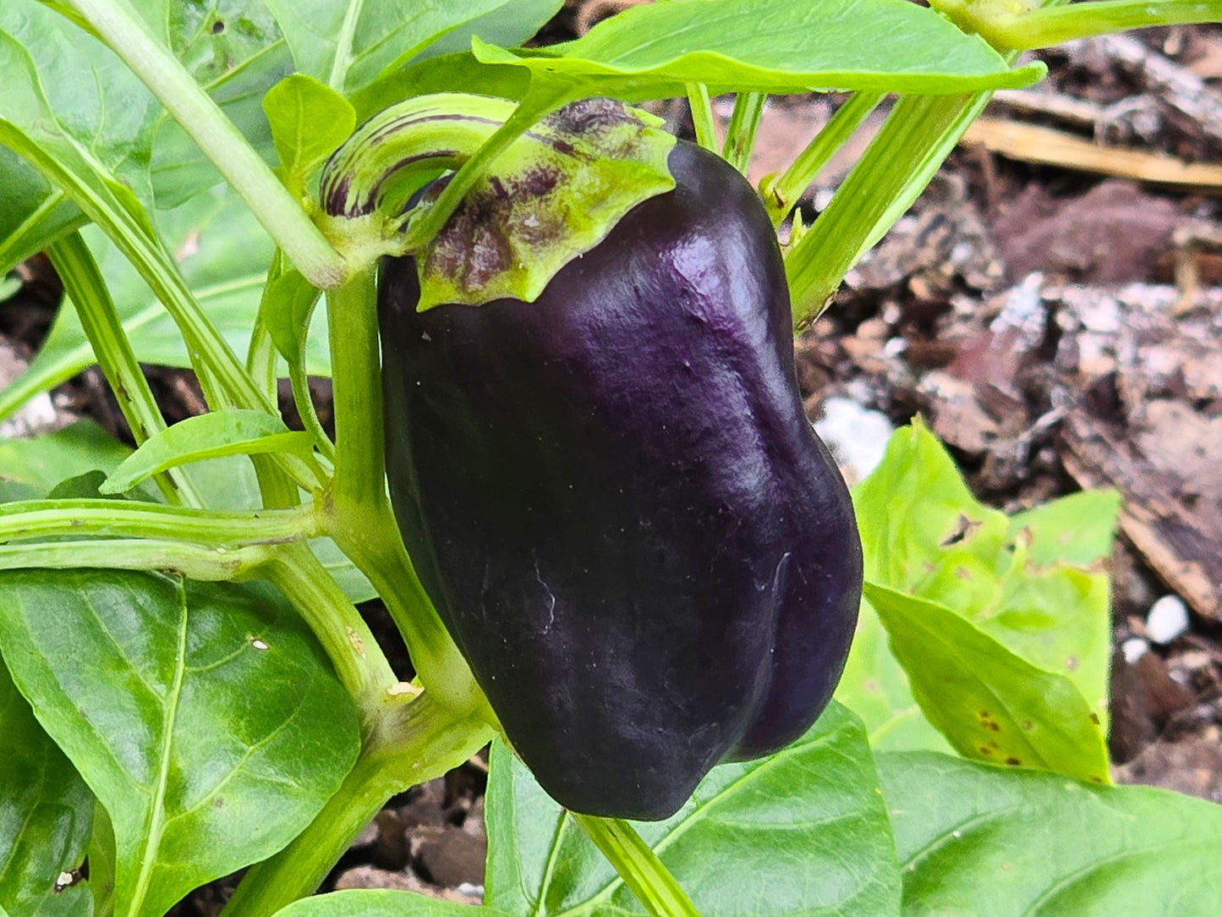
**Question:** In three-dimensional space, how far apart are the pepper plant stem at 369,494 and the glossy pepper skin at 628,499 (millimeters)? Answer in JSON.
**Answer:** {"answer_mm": 45}

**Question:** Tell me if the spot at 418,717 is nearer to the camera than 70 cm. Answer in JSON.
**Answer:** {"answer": true}

